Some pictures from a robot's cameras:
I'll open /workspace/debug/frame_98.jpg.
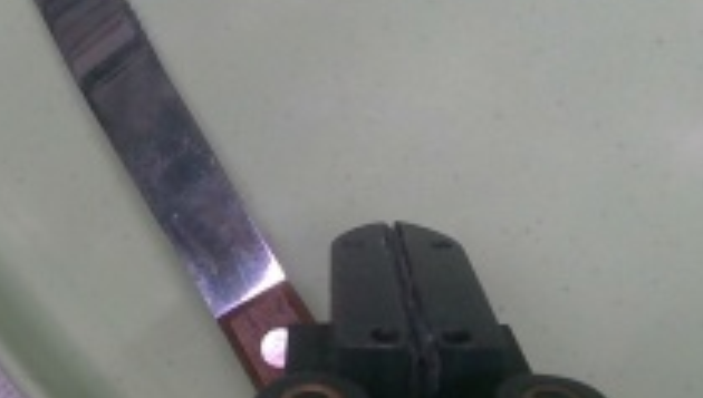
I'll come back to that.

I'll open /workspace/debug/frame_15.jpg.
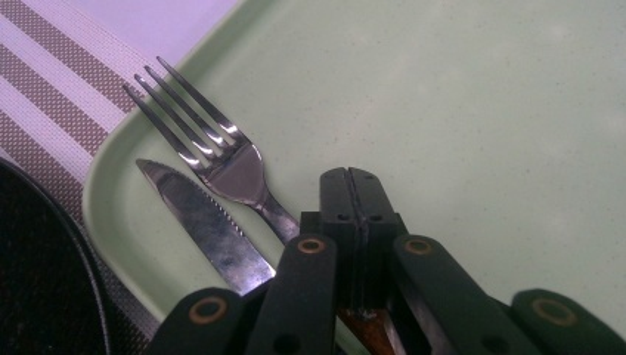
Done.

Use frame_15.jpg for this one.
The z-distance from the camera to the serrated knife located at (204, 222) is 0.118 metres.
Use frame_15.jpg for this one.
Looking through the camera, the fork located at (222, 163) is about 0.125 metres away.
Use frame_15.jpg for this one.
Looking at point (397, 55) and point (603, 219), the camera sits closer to point (603, 219).
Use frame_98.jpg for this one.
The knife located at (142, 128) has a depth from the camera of 0.128 metres.
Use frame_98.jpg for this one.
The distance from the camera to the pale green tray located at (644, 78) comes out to 0.131 metres.
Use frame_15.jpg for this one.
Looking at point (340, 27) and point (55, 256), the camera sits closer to point (55, 256).
